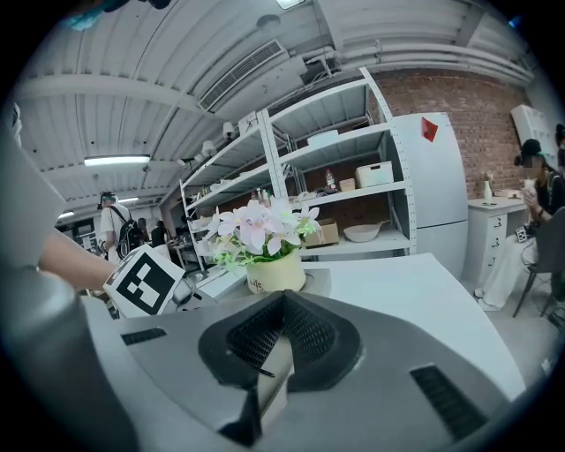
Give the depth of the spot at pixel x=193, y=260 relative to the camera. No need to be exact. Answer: 292 centimetres.
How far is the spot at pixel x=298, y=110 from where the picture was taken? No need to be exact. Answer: 96 centimetres.
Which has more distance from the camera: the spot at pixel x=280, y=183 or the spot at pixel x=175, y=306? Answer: The spot at pixel x=280, y=183.
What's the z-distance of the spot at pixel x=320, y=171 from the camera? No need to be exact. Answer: 153 centimetres.
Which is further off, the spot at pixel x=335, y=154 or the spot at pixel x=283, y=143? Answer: The spot at pixel x=283, y=143.
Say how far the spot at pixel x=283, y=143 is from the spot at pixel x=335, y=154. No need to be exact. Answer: 73 centimetres.
